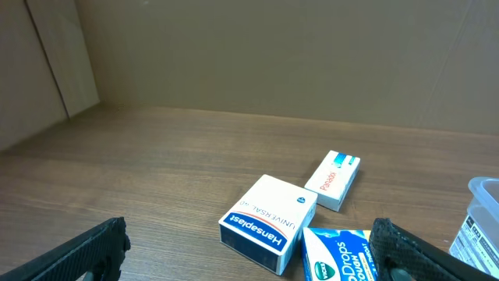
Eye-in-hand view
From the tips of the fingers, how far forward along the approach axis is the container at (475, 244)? 9.5 centimetres
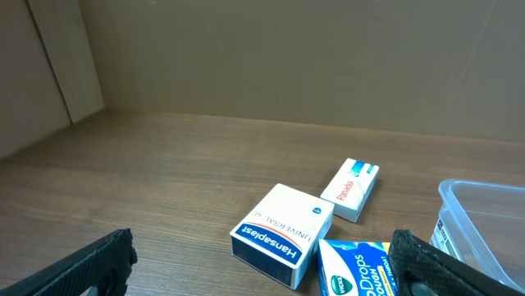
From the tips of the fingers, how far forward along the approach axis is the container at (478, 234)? 7.5 centimetres
